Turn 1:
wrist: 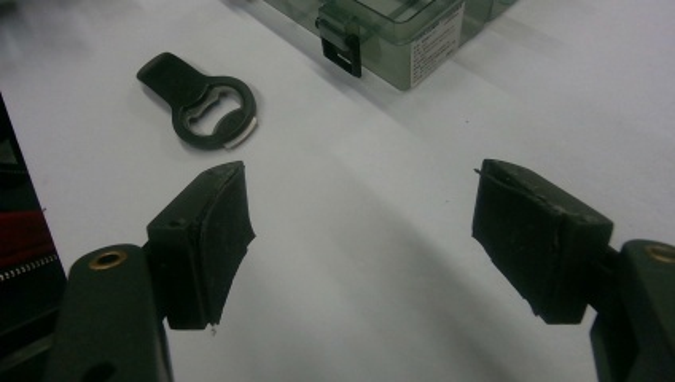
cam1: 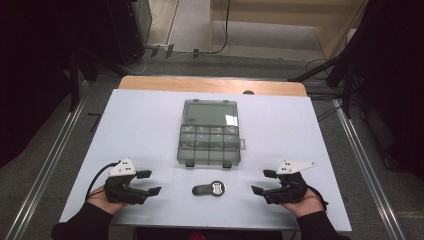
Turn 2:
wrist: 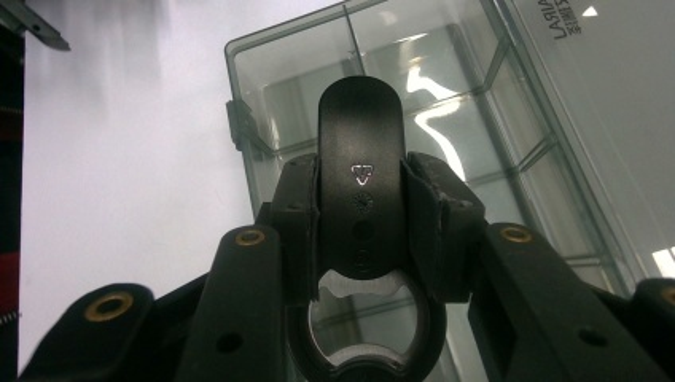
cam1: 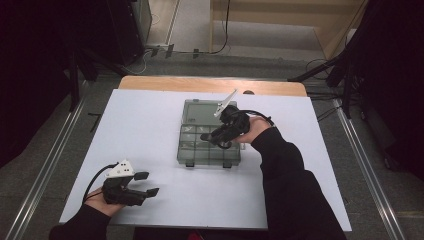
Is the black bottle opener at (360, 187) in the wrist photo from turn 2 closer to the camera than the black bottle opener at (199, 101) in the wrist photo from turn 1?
yes
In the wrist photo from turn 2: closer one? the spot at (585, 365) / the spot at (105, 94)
the spot at (585, 365)
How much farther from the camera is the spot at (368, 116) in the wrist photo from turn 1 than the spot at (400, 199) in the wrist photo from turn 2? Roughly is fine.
8 cm
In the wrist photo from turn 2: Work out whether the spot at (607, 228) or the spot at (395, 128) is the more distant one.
the spot at (607, 228)
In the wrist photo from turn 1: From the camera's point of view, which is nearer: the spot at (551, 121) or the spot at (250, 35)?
the spot at (551, 121)
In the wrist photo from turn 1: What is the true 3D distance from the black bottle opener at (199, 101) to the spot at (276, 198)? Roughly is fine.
roughly 8 cm
